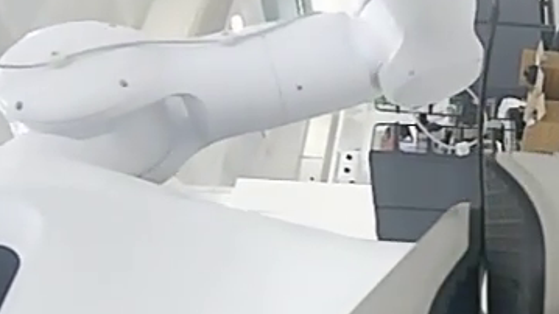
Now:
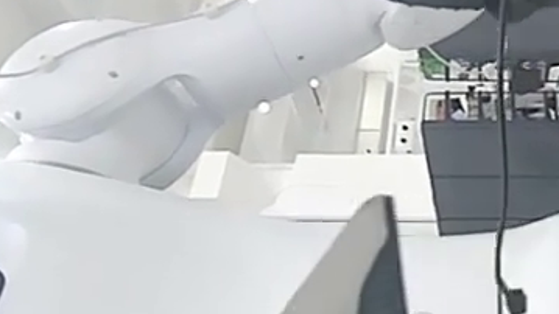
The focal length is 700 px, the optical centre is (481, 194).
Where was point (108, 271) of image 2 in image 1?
[123, 257]
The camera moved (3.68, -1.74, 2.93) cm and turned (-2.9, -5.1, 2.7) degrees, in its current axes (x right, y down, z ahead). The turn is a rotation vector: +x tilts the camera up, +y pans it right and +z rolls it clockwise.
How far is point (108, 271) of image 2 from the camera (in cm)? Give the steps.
In image 1: (123, 257)
Lens distortion: small
With the camera's turn undone = (123, 257) rotated by (2.9, 5.1, -2.7) degrees = (202, 234)
Parallax in x = 202 − 108 = 94 px
Pixels from centre = 202 − 481 = -279 px
Depth = (focal length × move right − pixels from centre × move ahead) / parallax = (700 × 3.68 − (-279) × 2.93) / 94 = (2576 − (-817.47)) / 94 = 3393.47 / 94 = 36.1 cm
